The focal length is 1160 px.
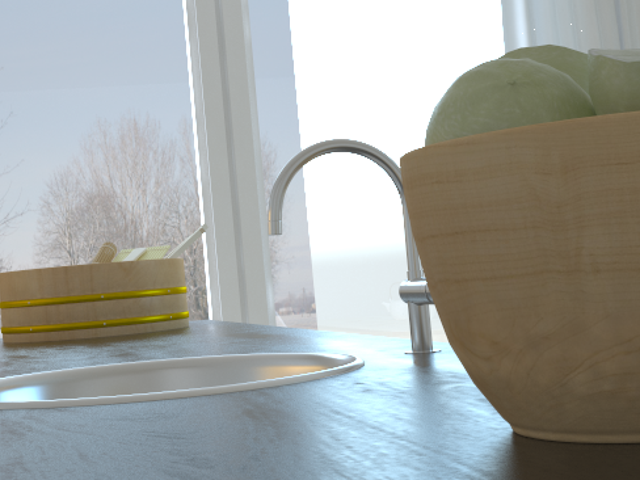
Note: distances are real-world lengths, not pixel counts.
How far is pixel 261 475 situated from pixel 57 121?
3.28 meters

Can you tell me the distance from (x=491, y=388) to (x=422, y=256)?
0.07 metres

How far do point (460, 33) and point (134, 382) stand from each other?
118 inches

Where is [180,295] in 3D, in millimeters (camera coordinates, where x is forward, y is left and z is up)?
(2270, 275, -110)

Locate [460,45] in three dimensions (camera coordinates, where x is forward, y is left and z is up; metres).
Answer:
(4.05, -0.48, 0.67)

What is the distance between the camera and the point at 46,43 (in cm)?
366

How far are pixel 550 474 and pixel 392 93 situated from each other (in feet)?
11.6

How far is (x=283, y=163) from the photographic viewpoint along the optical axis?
3853 mm

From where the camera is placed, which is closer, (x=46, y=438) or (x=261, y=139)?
(x=46, y=438)

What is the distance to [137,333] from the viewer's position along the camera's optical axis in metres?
2.14

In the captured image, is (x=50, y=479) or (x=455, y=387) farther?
(x=455, y=387)

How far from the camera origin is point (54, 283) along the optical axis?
2131mm

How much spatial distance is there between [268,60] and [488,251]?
3.39 metres

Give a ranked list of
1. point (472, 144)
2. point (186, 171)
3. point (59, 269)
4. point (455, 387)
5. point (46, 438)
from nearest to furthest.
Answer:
point (472, 144), point (46, 438), point (455, 387), point (59, 269), point (186, 171)

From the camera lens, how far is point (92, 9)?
370 cm

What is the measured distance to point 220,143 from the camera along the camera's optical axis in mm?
3764

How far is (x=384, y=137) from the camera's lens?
3.95 m

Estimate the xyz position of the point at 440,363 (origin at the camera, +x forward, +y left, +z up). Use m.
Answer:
(1.01, -0.10, -0.11)

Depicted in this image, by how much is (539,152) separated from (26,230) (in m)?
3.27

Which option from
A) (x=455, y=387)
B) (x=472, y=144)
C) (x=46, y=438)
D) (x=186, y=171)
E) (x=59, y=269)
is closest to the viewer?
(x=472, y=144)

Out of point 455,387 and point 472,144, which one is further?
point 455,387

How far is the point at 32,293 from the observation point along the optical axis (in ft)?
7.05

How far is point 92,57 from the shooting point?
3.69 metres
